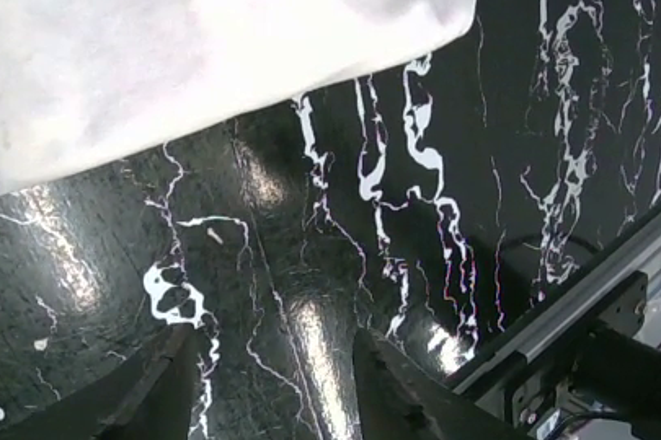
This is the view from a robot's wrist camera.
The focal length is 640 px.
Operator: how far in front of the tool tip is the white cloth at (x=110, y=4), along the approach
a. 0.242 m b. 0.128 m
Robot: b. 0.128 m
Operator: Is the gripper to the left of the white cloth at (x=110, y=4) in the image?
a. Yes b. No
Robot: b. No
